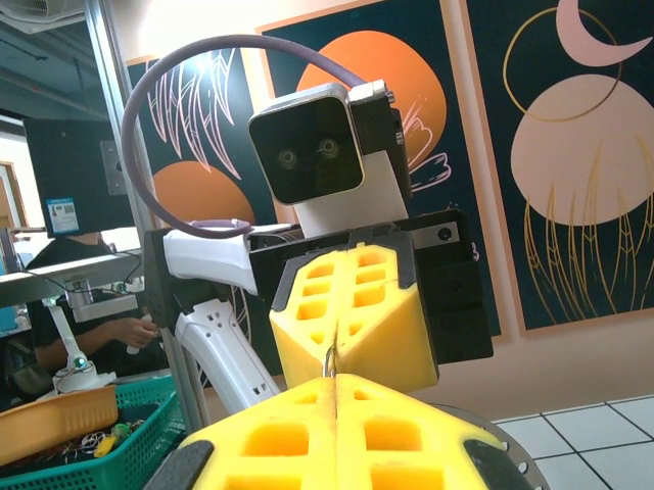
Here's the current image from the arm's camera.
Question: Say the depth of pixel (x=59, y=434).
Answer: 23.4 in

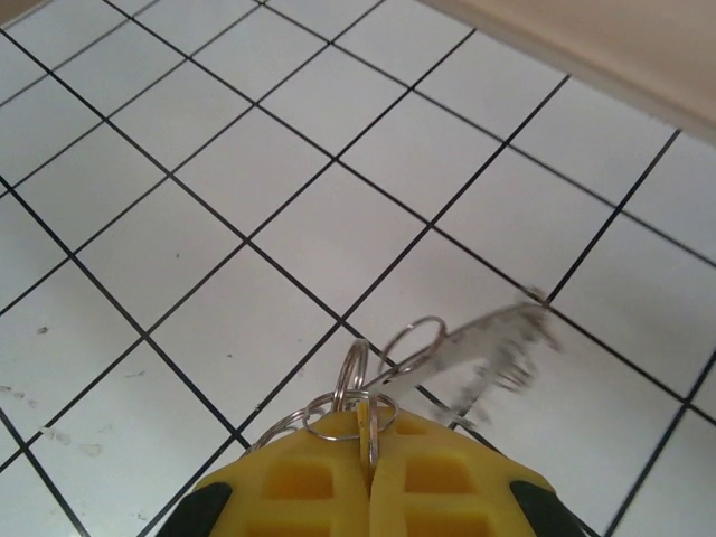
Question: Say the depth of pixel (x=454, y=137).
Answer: 14.5 in

